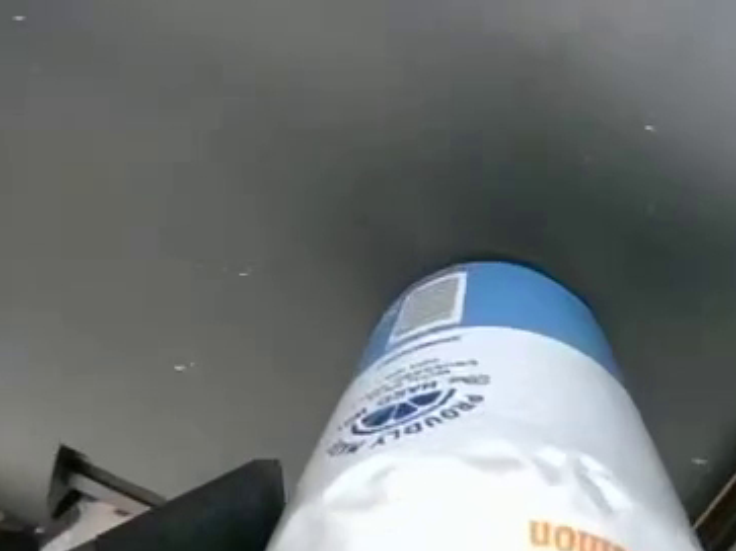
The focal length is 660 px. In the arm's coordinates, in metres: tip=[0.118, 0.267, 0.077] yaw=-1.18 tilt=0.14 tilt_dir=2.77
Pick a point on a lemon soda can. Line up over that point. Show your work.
Lemon soda can: at (481, 529)
Going straight down, the gripper lands at: (515, 479)
Offset right in the image: about -0.004 m
Offset up in the image: about 0.016 m, ignoring height (the point only appears below the landing spot because of the viewpoint)
Image right, in the arm's axes = (cos(yaw), sin(yaw)) = (cos(-1.18), sin(-1.18)) = (0.381, -0.925)
Image up, in the arm's axes = (-sin(yaw), cos(yaw)) = (0.925, 0.381)
Move = offset right * image right + offset up * image up = -0.004 * (0.381, -0.925) + 0.016 * (0.925, 0.381) = (0.013, 0.010) m
Target = tip + move = (0.118, 0.267) + (0.013, 0.010) = (0.131, 0.277) m
Distance to move = sqrt(0.013^2 + 0.010^2) = 0.016 m
Lined up to begin with (within 0.02 m)? 0.016 < 0.02, so yes
